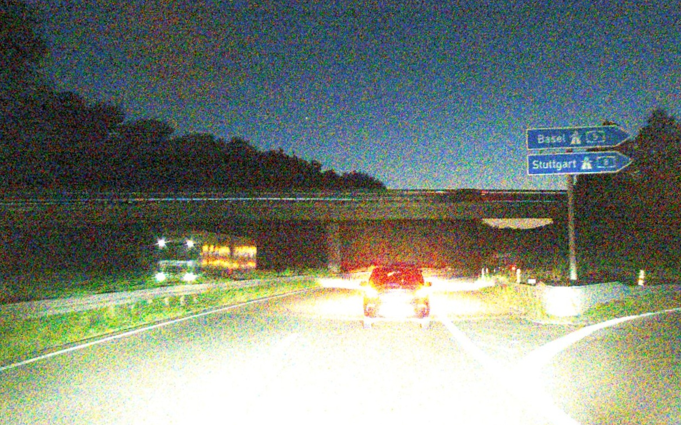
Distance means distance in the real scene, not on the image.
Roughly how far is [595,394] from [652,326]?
14.5 meters

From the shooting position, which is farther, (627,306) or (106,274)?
(627,306)

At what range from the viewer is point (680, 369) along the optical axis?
46.8 ft

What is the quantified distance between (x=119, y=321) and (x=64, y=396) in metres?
12.3

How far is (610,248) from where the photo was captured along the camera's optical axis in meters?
53.3

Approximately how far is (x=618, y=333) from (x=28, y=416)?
15.7 meters

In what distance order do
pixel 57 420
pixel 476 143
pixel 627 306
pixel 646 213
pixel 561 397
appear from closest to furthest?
pixel 57 420
pixel 561 397
pixel 627 306
pixel 476 143
pixel 646 213

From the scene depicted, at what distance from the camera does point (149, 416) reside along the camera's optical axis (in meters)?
9.17

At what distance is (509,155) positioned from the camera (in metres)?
33.8

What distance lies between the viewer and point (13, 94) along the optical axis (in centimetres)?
5180

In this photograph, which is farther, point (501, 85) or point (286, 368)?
point (501, 85)

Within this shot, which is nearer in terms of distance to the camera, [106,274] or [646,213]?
[106,274]

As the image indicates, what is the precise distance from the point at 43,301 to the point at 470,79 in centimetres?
1988

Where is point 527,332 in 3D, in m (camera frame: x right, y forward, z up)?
(4.32, 21.41, -2.65)

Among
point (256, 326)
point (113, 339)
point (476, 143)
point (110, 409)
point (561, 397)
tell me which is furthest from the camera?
point (476, 143)

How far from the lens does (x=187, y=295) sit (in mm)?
32907

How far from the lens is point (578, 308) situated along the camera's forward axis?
1040 inches

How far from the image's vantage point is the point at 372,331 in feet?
69.8

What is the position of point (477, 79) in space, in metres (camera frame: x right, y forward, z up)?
(4.90, 33.69, 4.52)

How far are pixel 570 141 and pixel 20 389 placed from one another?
84.7 feet

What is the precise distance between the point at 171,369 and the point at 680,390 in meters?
6.88

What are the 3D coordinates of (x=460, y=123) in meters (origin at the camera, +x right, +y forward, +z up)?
(4.34, 33.87, 3.03)

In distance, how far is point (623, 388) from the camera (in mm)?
11678
